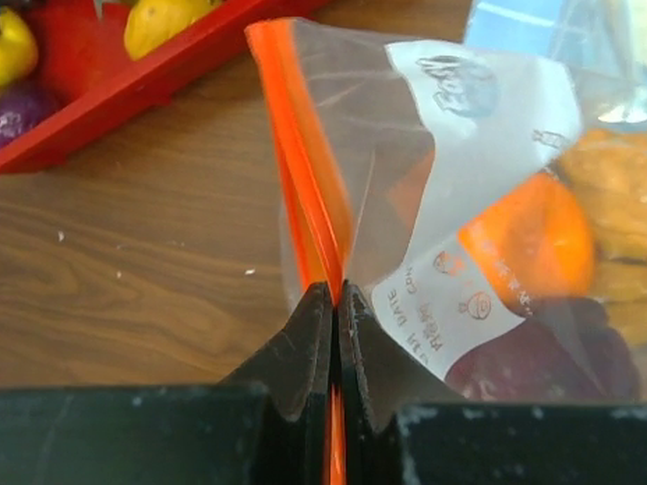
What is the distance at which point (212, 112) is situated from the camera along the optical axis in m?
0.457

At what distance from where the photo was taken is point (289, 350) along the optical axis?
0.096 metres

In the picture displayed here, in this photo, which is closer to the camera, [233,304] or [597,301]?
[597,301]

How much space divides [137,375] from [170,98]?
0.848 ft

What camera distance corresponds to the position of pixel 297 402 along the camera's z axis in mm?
73

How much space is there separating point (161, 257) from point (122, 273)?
0.175 feet

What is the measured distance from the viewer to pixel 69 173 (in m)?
0.548

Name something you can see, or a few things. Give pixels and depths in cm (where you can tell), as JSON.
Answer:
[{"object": "table", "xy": [94, 287], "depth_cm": 54.3}, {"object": "limp zip-top bag", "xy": [484, 120]}, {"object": "white printed panel", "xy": [470, 162]}, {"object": "orange-red zipper", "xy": [300, 176]}]

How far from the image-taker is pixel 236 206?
1.487 ft

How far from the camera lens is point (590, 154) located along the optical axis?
28.3 cm

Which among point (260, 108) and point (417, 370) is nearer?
point (417, 370)

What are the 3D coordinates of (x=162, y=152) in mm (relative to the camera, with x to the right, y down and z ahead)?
(-142, -80, 487)

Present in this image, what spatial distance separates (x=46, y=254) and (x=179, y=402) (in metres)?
0.606

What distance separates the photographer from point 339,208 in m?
0.138

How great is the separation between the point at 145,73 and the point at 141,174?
0.449 feet

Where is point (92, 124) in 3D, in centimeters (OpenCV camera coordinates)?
(-19.8, -10.1, 47.2)

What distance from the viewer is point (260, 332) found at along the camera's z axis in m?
0.452

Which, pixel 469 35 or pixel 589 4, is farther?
pixel 469 35
